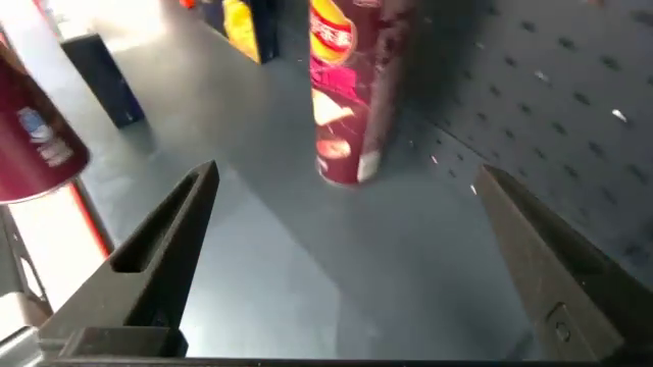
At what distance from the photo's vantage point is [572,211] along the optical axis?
0.249 metres

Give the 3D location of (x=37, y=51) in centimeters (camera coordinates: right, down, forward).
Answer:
(-43.9, -20.3, 50.6)

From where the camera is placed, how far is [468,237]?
316 mm

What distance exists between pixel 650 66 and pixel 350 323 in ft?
0.814

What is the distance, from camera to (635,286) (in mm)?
71

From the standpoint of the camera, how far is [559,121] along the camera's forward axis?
22.0cm

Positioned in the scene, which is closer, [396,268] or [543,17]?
[543,17]

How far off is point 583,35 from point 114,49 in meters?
0.574

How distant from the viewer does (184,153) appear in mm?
377

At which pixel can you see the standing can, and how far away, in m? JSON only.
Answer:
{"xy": [351, 92], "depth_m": 0.247}

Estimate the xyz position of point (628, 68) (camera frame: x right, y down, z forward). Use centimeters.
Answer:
(16.1, -6.1, 17.5)

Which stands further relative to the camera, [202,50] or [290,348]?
[202,50]

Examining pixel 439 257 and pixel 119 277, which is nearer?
pixel 119 277

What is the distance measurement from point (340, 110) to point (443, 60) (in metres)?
0.095

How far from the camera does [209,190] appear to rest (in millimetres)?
113

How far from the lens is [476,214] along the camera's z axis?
0.330 m

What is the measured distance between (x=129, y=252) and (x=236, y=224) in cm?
24.9

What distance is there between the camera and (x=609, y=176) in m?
0.213
